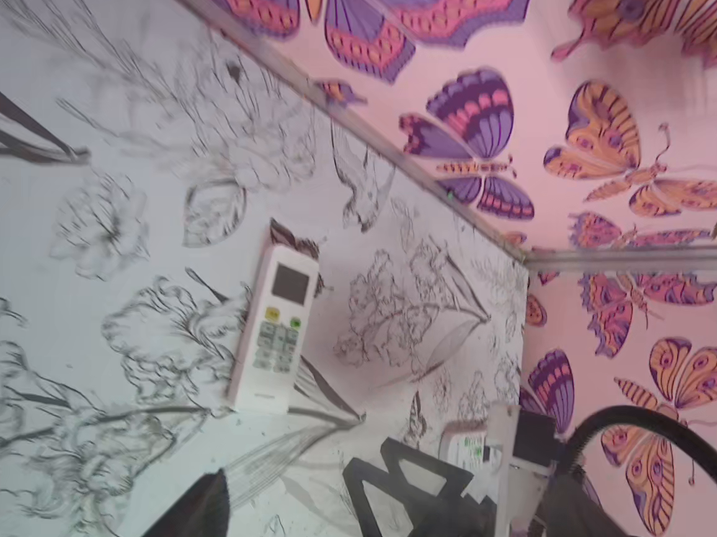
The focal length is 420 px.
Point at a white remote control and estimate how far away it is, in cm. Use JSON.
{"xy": [265, 360], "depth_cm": 34.9}
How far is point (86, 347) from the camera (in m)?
0.263
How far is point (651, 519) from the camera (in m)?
0.693
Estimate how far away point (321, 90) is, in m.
0.444
